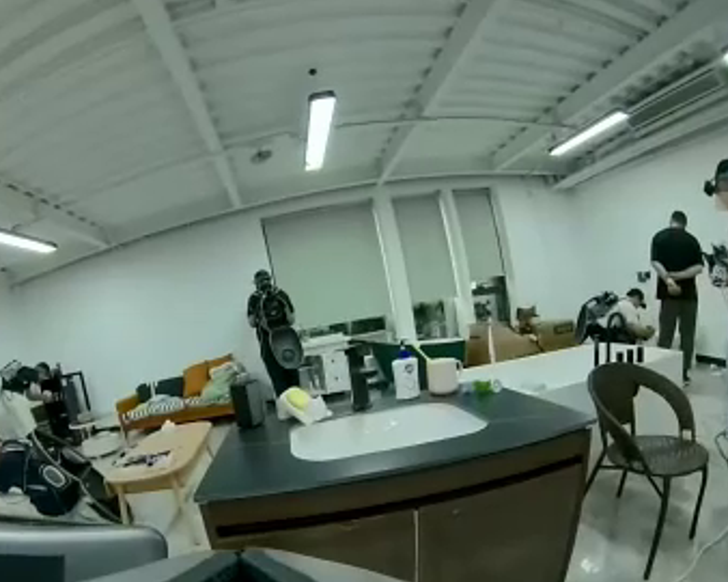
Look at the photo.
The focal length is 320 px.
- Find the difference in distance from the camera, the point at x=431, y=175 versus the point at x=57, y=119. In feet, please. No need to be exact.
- Approx. 10 feet
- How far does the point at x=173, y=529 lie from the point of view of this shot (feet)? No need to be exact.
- Approx. 4 feet
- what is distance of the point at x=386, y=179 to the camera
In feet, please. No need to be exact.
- Approx. 15 feet
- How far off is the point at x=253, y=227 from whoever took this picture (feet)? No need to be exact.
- Approx. 14 feet
